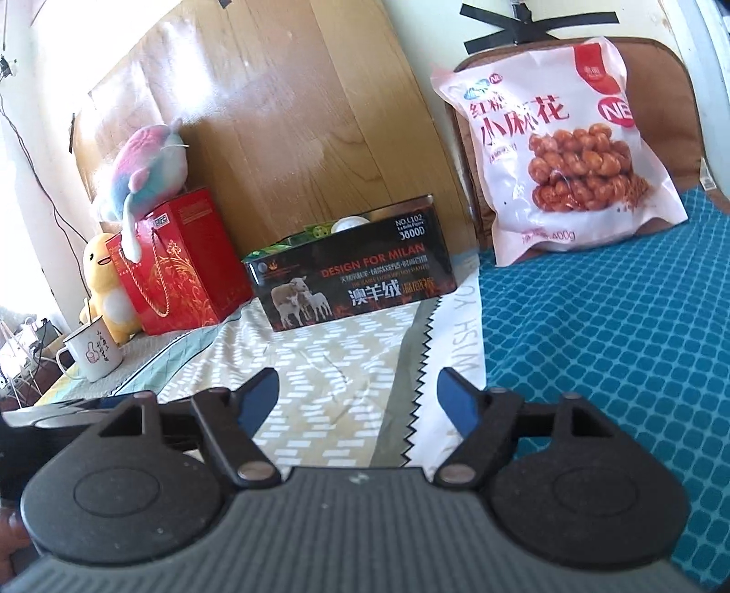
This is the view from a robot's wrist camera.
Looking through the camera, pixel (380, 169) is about 42.0 centimeters away.
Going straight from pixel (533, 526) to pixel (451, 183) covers 42.1 centimeters.
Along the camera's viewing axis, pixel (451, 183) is 40.8 centimeters out.
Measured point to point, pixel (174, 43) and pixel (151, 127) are 16.8 centimeters apart.
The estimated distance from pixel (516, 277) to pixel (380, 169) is 23.7 centimeters.
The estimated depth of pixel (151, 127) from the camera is 40.8 centimeters.
